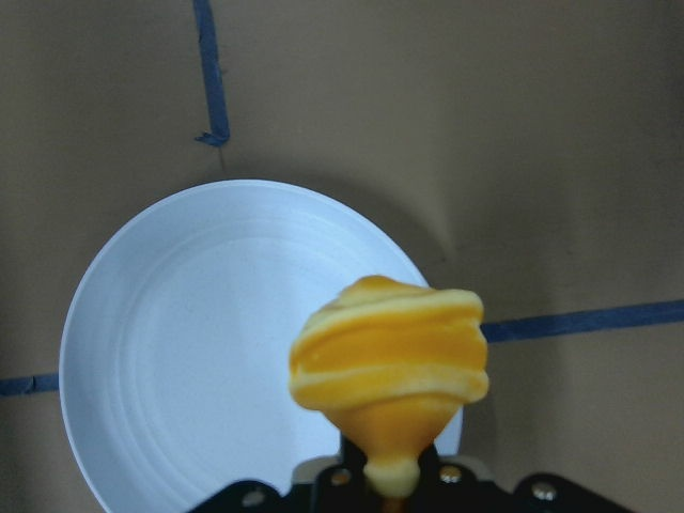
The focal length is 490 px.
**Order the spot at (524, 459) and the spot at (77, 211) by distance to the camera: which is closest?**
The spot at (524, 459)

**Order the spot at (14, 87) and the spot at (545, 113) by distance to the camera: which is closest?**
The spot at (545, 113)

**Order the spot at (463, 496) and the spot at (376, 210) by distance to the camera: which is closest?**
The spot at (463, 496)

